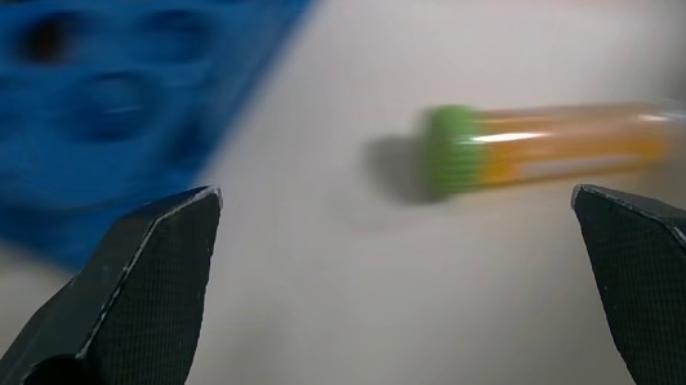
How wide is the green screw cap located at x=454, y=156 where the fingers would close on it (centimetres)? 2 cm
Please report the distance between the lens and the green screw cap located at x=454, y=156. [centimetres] 18 cm
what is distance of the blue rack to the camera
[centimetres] 14 cm
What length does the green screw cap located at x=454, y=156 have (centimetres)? 3 cm
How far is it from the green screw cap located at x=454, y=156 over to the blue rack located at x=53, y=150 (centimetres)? 13 cm
